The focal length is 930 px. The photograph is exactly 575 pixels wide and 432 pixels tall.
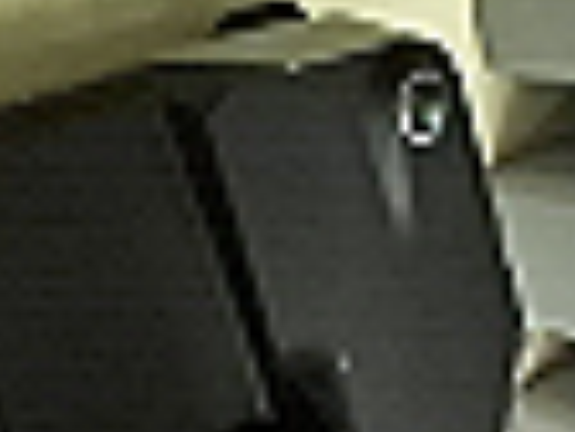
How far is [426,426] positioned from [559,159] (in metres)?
0.521

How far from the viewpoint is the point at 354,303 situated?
2.248 ft

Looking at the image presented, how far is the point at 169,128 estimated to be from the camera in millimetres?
644

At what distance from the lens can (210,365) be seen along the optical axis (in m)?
0.653

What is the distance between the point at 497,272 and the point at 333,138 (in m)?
0.191

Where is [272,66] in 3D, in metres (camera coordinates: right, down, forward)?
(-0.012, -0.105, 0.648)

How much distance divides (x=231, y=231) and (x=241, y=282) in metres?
0.038

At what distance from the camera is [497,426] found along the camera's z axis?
0.762 meters

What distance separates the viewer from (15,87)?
81.4cm

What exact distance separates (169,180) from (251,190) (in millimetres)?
59

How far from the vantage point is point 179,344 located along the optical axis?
2.108 feet

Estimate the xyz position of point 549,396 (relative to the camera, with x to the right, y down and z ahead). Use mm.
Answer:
(327, 224, 1237)

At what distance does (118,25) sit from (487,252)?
1.295 ft

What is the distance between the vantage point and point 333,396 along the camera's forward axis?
672 mm

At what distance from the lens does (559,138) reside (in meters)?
1.222

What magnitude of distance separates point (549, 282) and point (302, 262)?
1.853 feet

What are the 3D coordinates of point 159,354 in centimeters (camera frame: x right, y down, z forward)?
(-8.8, 9.3, 63.5)

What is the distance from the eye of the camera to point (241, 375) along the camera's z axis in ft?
2.176
